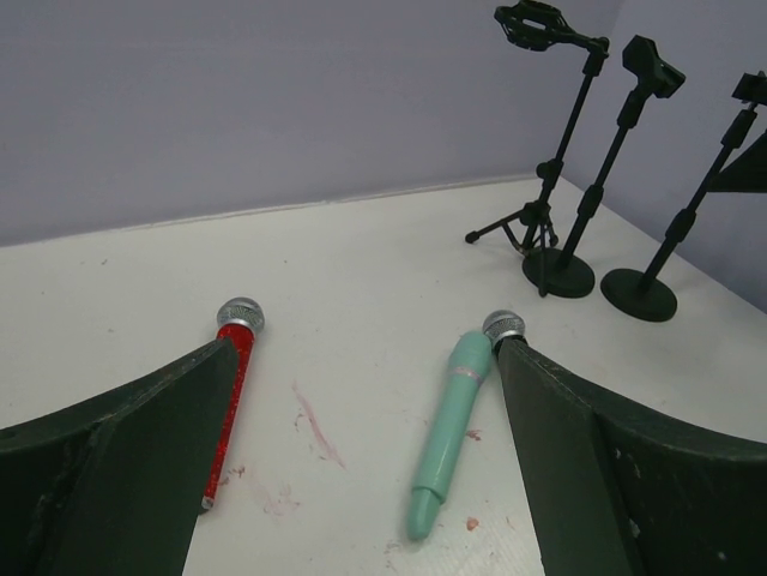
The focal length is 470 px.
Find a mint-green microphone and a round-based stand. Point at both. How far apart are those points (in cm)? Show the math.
Mint-green microphone: at (472, 353), depth ≈ 50.9 cm
Round-based stand: at (653, 305), depth ≈ 67.2 cm
Gap in the image plane ≈ 29.6 cm
Depth gap = 67.2 − 50.9 = 16.3 cm
Distance = √(gap in the image plane² + depth gap²) = √(29.6² + 16.3²) = 33.8 cm
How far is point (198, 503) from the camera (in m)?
0.122
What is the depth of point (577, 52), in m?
0.873
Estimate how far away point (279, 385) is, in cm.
49.5
